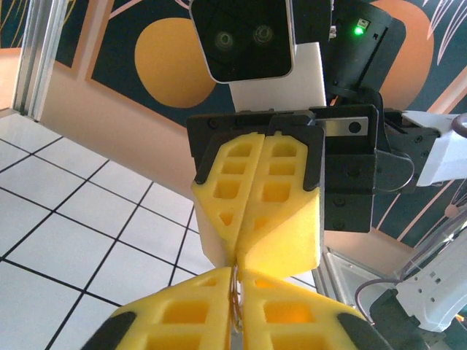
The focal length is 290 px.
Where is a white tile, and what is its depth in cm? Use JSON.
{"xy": [93, 205], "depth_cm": 47.5}
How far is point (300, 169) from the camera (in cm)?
11.2
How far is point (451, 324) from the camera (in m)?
0.427
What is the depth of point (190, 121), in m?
0.162
